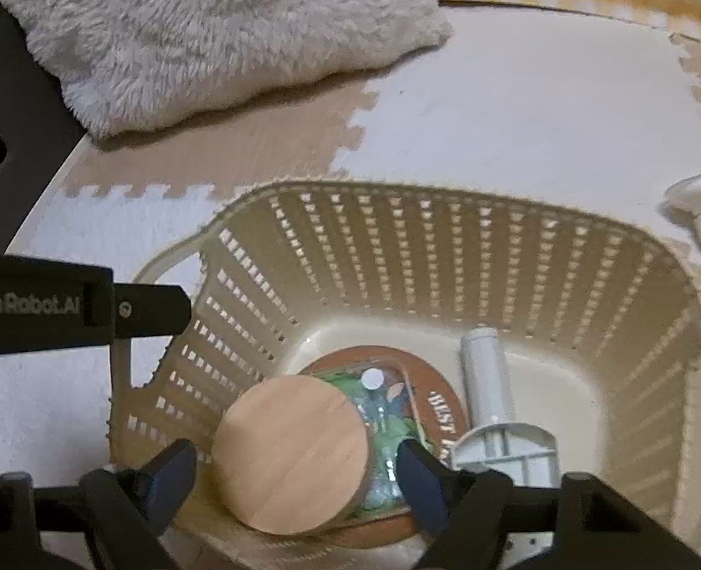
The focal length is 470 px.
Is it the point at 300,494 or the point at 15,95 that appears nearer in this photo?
the point at 300,494

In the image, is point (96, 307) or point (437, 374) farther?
point (437, 374)

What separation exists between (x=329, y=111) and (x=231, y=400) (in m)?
0.248

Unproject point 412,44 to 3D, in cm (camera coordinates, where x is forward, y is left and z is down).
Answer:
(36.6, -5.7, -20.8)

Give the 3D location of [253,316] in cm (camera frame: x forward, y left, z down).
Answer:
(22.1, 4.7, 1.5)

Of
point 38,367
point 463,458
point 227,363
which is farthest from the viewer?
point 38,367

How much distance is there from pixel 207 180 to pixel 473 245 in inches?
9.38

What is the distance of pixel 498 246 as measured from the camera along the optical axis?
0.586 ft

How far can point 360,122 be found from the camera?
34.4cm

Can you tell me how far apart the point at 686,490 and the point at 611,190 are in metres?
0.209

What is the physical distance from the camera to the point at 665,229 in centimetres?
24.0

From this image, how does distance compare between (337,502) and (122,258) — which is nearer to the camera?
(337,502)

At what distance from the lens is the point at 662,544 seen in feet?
0.178

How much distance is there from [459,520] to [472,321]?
16.0cm

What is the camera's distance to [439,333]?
0.234 meters

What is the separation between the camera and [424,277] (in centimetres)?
21.3

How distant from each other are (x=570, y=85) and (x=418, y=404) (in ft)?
0.936

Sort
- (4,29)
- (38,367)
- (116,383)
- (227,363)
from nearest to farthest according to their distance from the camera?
(116,383) → (227,363) → (38,367) → (4,29)

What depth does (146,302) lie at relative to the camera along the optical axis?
146mm

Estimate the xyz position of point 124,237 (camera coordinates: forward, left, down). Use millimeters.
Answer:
(338, 177, -41)

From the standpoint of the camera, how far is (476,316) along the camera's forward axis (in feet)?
0.724

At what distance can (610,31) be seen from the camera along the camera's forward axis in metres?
0.356

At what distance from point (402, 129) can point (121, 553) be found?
0.324 meters
